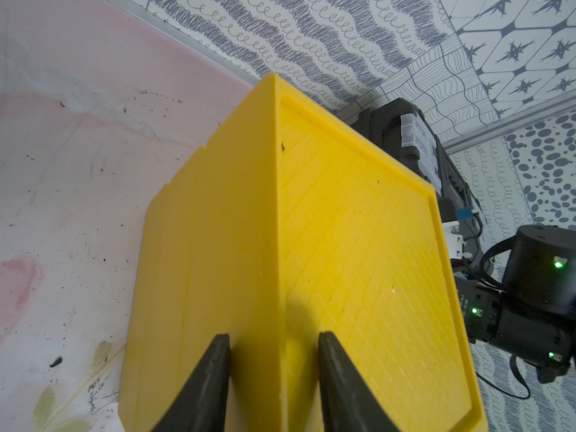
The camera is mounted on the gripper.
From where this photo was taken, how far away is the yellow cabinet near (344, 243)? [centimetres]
12.8 centimetres
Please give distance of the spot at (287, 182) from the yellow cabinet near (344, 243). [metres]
0.045 metres
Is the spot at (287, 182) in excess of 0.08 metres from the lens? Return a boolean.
True
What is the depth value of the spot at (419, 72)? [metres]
0.462 metres
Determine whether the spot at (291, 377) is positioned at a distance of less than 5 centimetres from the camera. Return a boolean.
False
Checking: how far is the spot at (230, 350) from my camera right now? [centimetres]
9.4 centimetres
